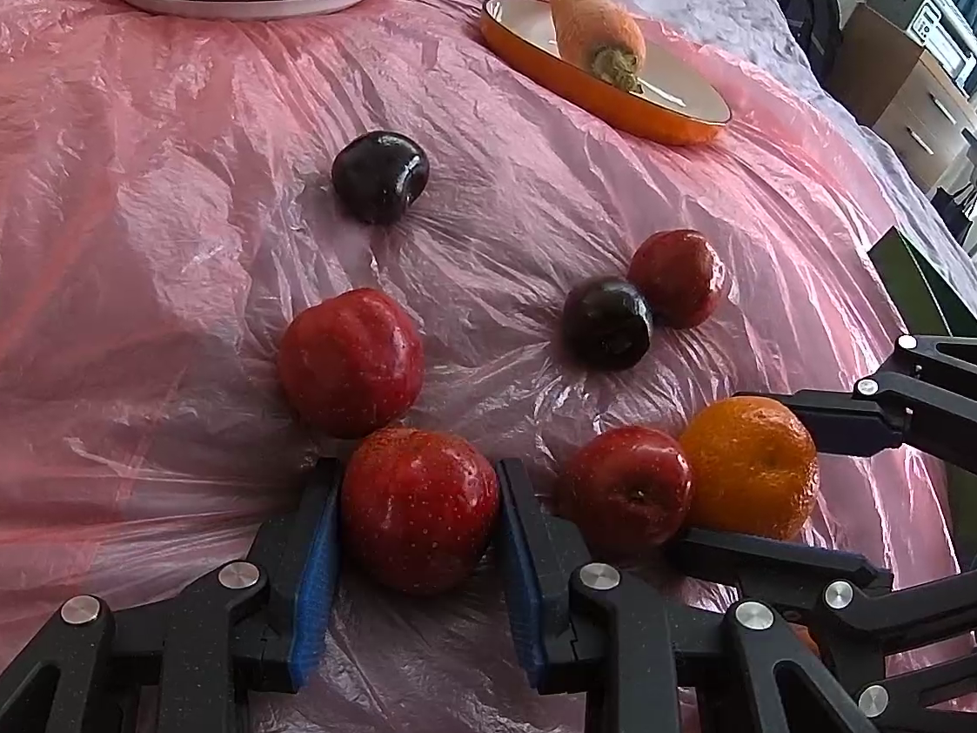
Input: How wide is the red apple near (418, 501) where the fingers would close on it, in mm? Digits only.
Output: 30
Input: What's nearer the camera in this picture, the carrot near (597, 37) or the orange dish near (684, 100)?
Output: carrot
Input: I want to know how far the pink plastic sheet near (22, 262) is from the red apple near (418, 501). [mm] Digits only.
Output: 107
